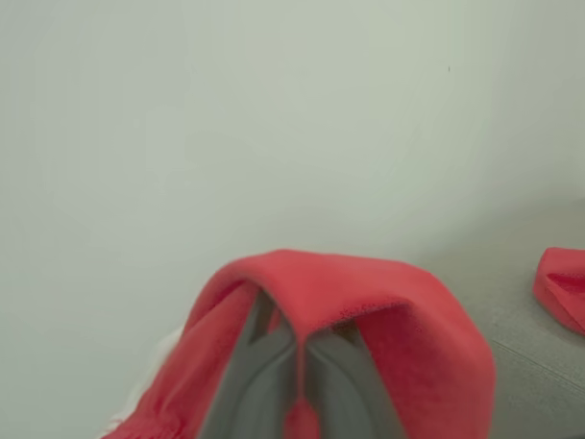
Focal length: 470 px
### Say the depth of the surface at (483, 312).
Measured from the camera, the surface at (483, 312) is 538 mm away.

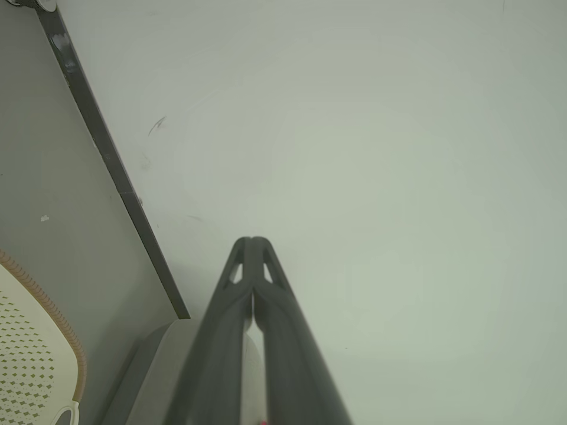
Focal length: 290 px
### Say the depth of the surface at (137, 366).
Measured from the camera, the surface at (137, 366) is 635 mm away.

